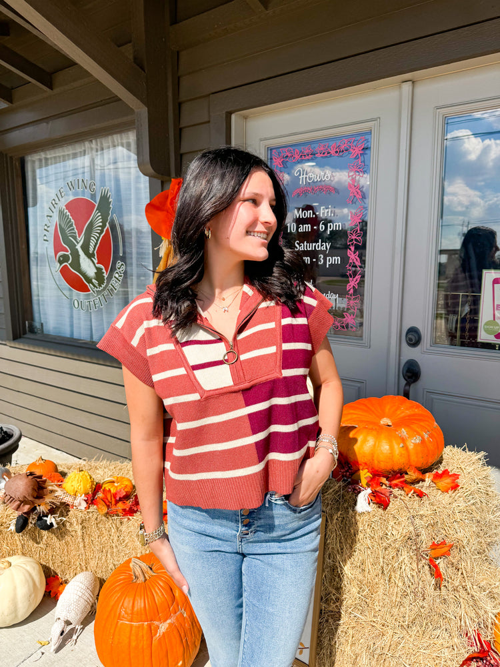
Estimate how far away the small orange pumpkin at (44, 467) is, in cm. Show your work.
Edge pixels: (30, 463), (57, 472)
Physical size ≈ 16.7 cm
Apparent size = √((57 - 30)² + (472 - 463)²) = 28 px
Focal length ≈ 440 px
Distance = focal length · physical size / apparent size = 440 · 16.7 / 28 = 262.4 cm
